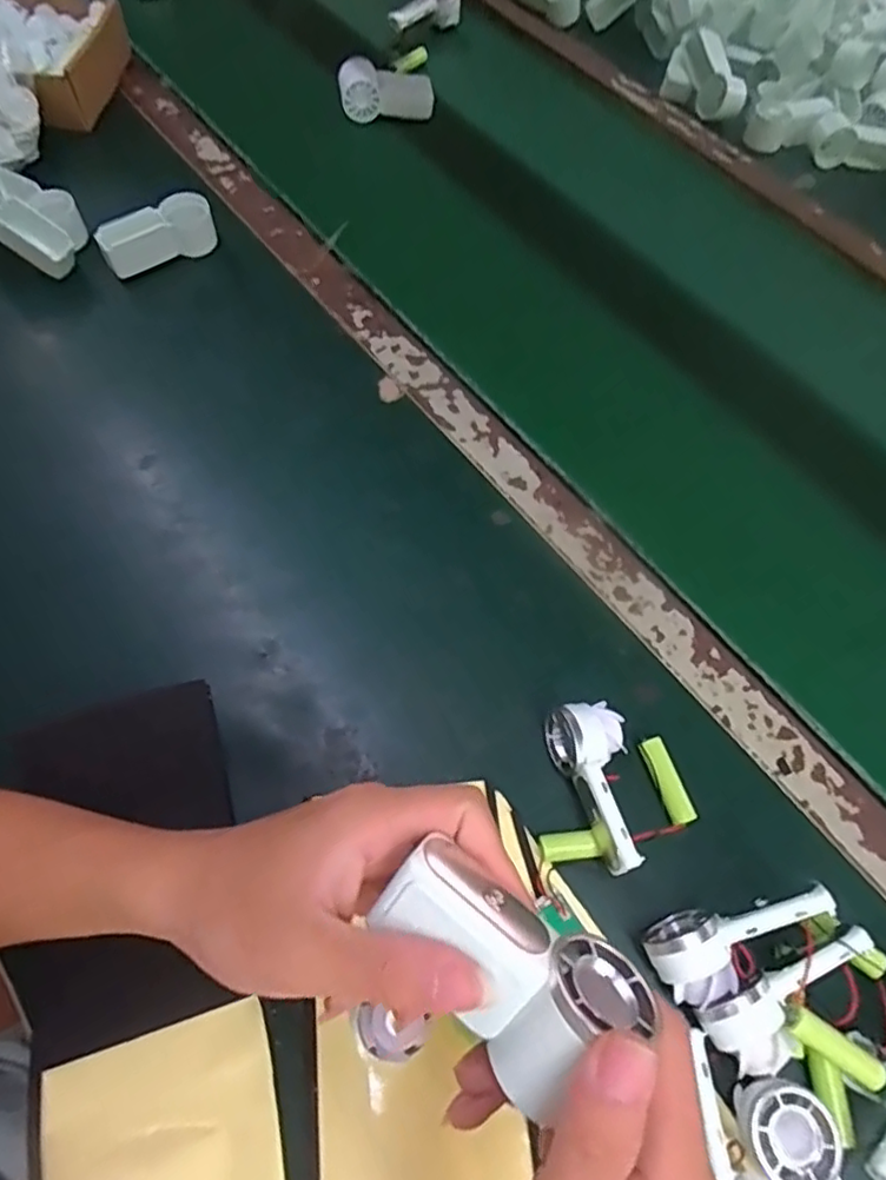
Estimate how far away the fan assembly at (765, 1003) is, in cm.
33.9
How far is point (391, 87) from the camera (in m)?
0.690
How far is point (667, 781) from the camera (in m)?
0.394
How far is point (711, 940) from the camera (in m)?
0.327
